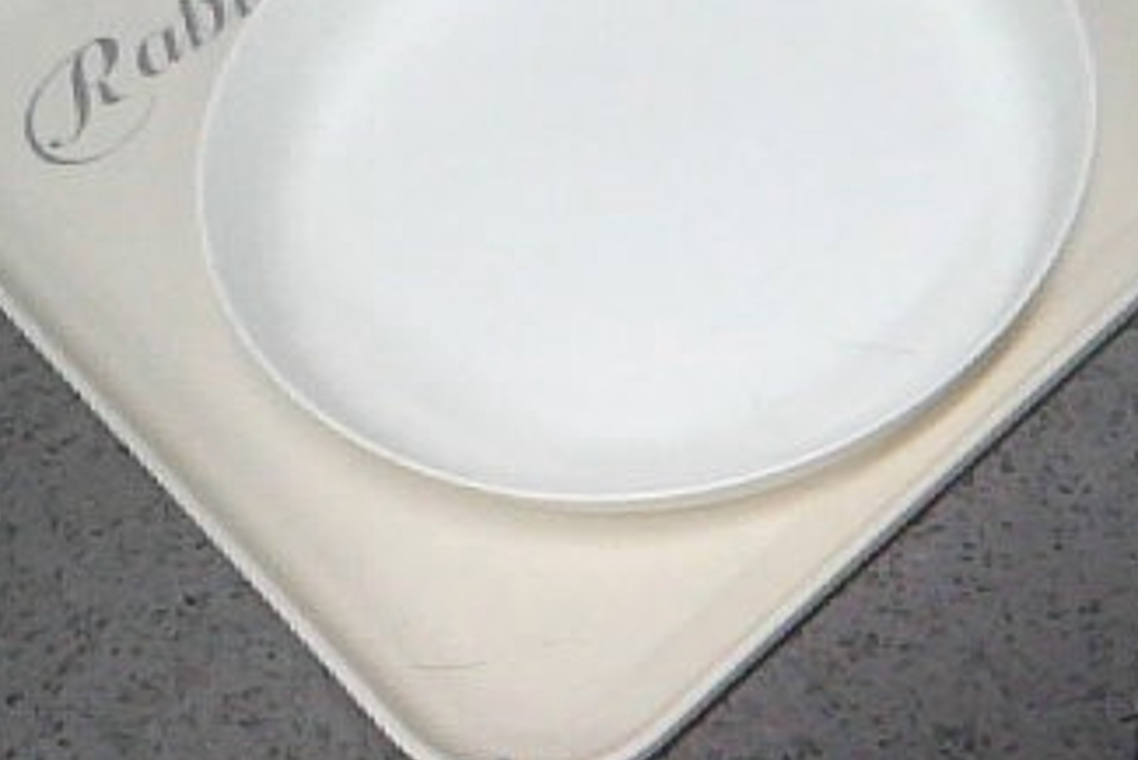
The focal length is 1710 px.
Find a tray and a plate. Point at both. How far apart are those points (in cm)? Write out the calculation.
Tray: at (26, 78), depth ~ 39.9 cm
Plate: at (649, 148), depth ~ 36.9 cm
Gap across the image ~ 14.8 cm
Depth gap = 39.9 - 36.9 = 3.0 cm
Straight-line distance = sqrt(gap across the image**2 + depth gap**2) = sqrt(14.8**2 + 3.0**2) = 15.1 cm
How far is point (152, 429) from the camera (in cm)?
34.3
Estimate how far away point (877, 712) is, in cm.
30.6
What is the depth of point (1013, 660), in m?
0.309
